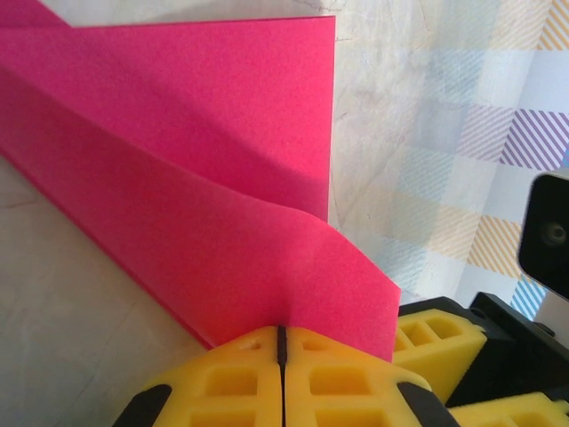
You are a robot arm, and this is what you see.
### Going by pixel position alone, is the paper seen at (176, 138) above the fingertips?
Yes

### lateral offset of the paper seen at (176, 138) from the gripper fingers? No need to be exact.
Left 2 cm

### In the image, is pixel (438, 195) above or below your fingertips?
Above

